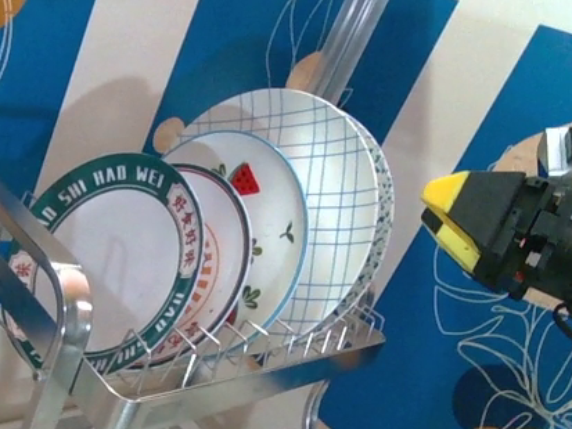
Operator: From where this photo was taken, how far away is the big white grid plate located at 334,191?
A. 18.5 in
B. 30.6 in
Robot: A
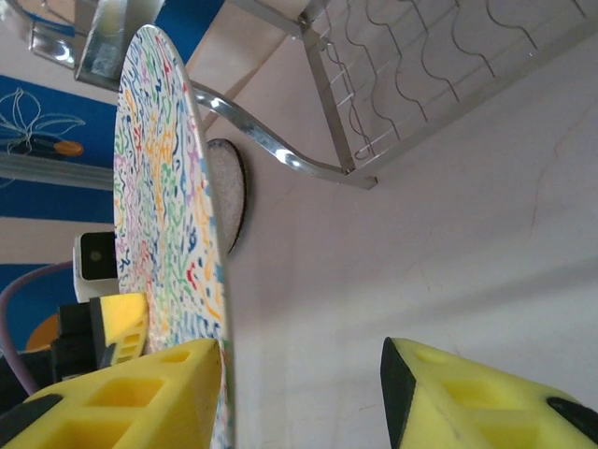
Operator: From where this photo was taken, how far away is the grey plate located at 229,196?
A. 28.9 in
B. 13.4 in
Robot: A
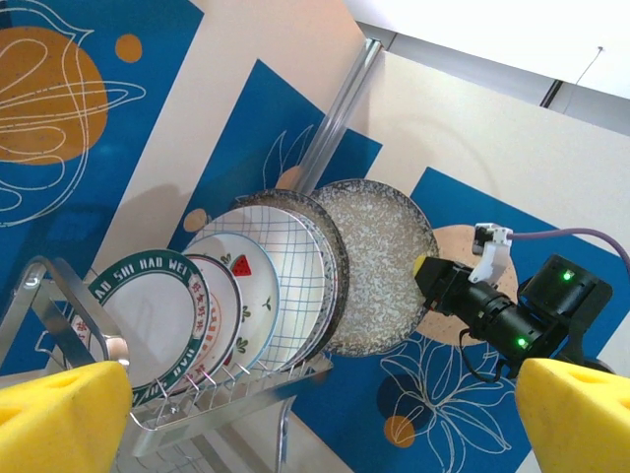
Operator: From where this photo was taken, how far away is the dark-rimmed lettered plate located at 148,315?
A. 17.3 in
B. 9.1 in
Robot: A
